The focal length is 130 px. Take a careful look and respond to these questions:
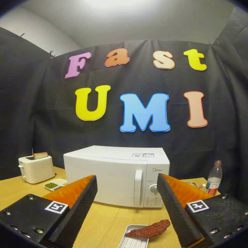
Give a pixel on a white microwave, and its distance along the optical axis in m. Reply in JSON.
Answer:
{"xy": [113, 175], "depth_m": 0.390}

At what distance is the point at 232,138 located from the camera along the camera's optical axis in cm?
65.2

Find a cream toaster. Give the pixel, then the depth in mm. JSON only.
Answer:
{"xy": [35, 169], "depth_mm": 536}

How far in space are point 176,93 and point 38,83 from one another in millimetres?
1288

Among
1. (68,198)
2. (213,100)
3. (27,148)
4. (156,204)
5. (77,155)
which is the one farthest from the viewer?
(27,148)

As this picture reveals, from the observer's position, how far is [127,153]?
51.1 cm

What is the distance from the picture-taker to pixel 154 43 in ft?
3.01

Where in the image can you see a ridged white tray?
(132, 246)

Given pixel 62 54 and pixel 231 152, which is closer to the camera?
pixel 231 152

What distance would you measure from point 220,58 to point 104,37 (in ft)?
7.49

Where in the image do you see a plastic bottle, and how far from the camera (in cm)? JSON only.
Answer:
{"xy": [214, 178], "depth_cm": 34.7}

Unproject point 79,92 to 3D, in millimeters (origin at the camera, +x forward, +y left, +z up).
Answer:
(980, 370, 306)

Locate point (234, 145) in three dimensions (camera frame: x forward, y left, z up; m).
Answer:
(0.642, -0.794, -0.170)

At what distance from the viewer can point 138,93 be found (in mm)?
868

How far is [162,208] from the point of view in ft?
1.14

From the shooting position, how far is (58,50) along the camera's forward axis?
1681 millimetres

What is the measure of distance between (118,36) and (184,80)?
211.4 cm

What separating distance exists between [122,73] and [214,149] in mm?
934

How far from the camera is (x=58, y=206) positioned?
0.06 metres

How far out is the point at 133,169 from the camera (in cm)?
37.3
